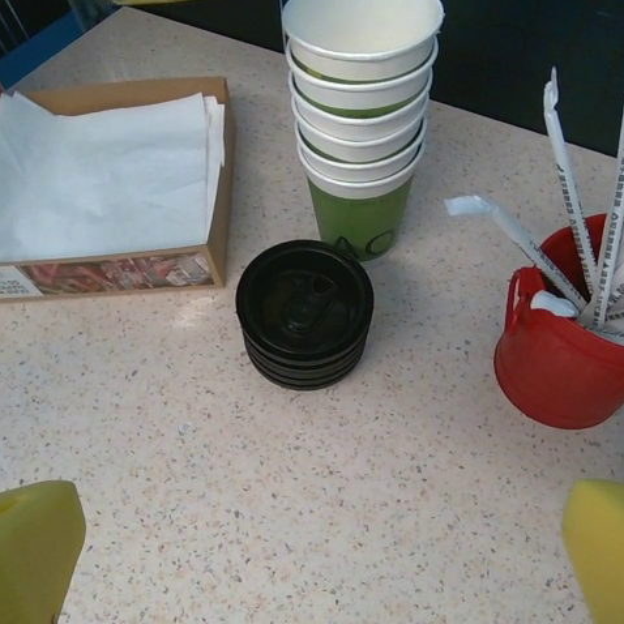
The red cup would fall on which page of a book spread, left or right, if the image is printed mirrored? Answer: left
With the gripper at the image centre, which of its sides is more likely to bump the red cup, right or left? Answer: right
